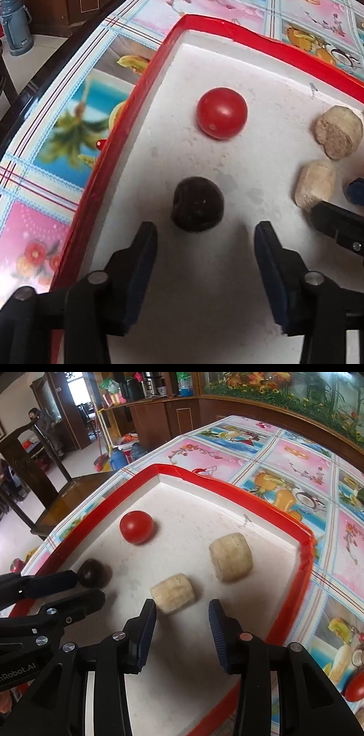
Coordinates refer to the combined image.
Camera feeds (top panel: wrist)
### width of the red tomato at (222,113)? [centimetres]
That'd be about 3.1 cm.

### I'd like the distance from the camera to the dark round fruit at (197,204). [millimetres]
Approximately 118 mm.

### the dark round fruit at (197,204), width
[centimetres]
I'd say 2.5 cm.

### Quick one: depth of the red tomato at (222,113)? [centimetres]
Approximately 14.5 cm.

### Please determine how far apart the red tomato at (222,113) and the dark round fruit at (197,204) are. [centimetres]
Around 5.6 cm.

